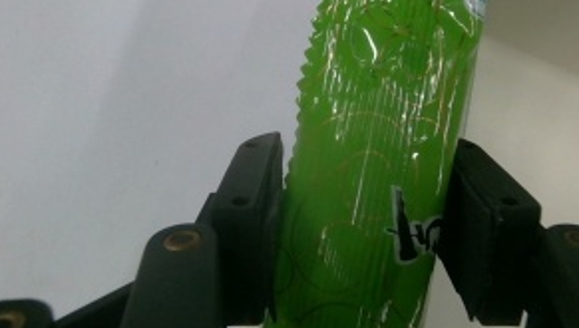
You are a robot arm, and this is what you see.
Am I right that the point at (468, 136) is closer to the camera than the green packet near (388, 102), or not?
No.
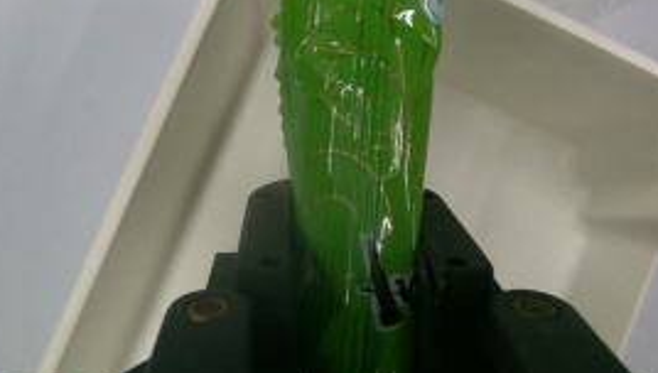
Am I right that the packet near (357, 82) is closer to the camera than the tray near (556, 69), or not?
Yes.
